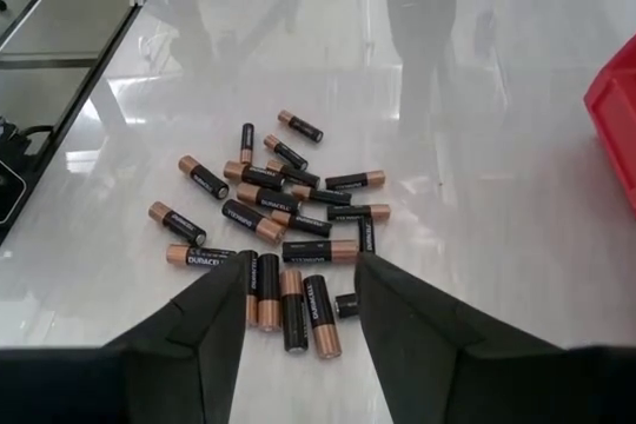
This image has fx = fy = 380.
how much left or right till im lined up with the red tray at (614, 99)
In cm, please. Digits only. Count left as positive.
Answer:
-21.1
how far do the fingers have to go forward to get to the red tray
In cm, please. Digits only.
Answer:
15.4
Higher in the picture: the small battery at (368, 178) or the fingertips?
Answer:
the small battery at (368, 178)
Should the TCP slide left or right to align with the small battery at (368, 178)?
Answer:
right
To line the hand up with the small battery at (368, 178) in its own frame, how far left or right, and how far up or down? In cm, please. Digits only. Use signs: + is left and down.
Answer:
-6.4, 2.1
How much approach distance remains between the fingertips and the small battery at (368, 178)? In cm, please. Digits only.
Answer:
17.2
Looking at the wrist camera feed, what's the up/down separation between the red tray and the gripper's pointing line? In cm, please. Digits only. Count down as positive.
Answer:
-3.6
